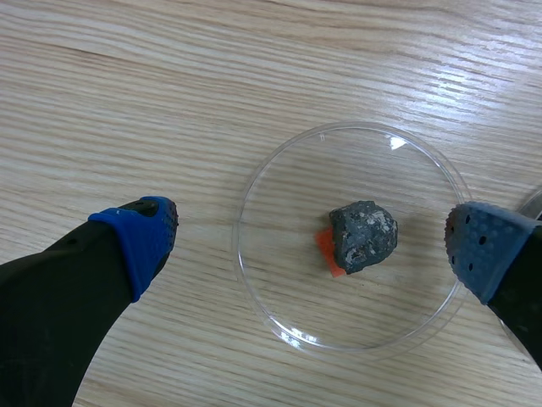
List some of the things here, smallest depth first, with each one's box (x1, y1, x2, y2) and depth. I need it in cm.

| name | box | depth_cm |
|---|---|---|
| dark gray rock | [329, 201, 398, 274] | 11.9 |
| orange square piece | [315, 226, 346, 277] | 13.8 |
| clear petri dish | [232, 122, 470, 360] | 13.8 |

